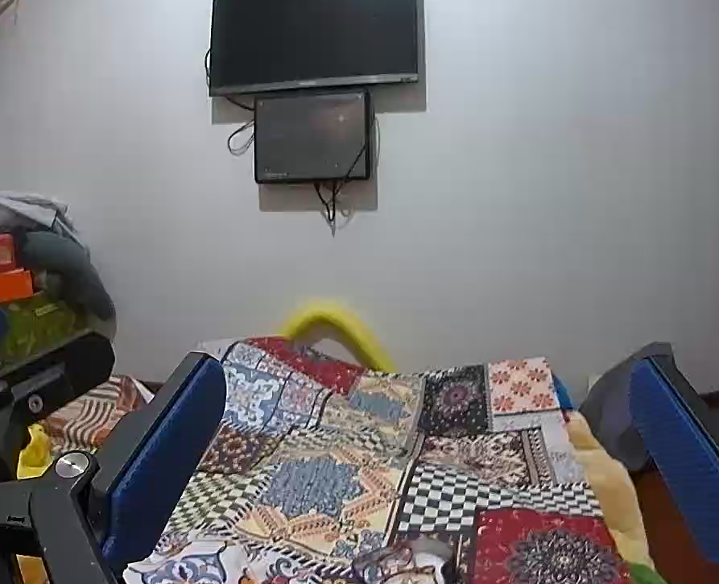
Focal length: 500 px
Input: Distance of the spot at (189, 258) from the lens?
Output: 177.5 centimeters
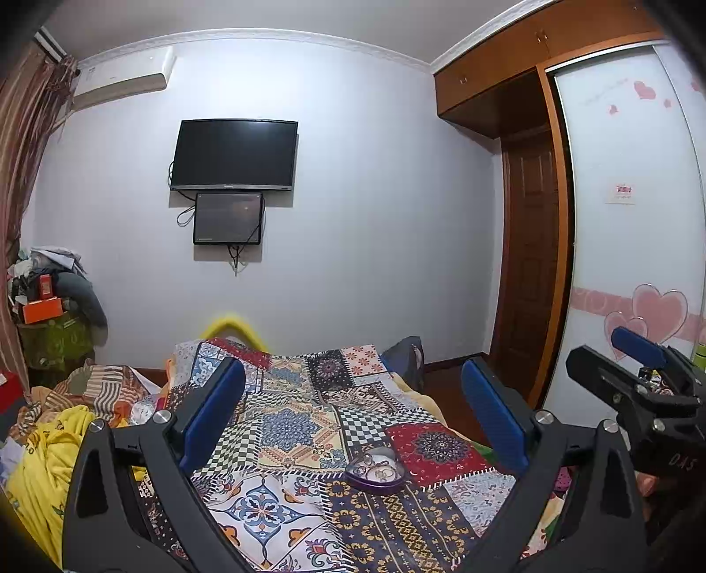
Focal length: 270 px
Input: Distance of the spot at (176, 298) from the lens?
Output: 135.0 centimeters
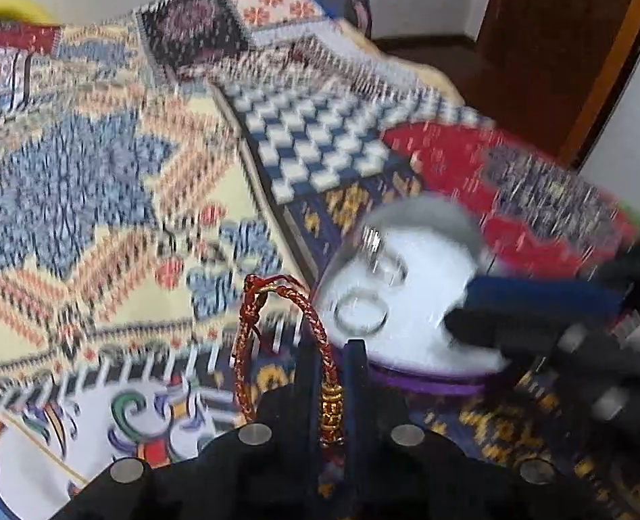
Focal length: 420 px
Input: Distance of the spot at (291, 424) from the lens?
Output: 8.9 centimeters
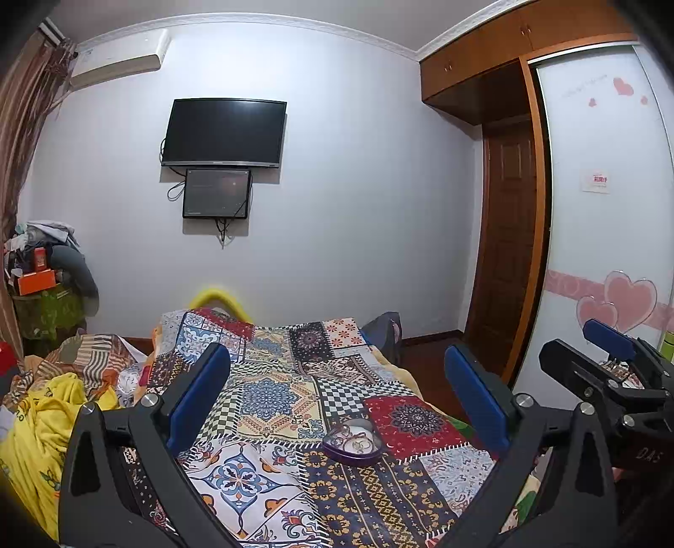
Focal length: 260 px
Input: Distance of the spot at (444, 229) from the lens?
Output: 197.5 centimeters
